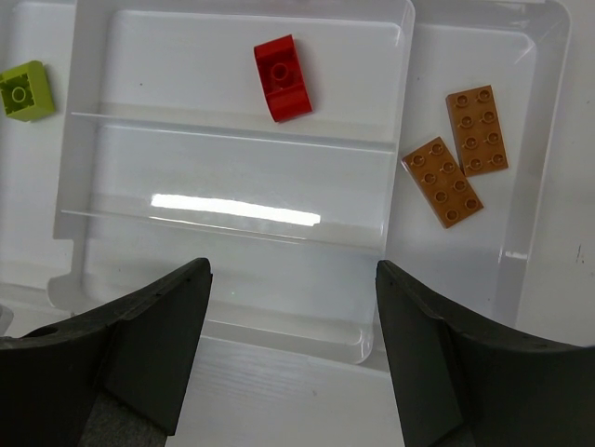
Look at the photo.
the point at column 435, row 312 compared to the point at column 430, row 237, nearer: the point at column 435, row 312
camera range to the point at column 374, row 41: 28.7 centimeters
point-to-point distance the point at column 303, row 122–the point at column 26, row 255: 28.5 centimeters
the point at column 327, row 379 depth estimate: 29.9 centimeters
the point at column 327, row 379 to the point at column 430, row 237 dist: 14.2 centimeters
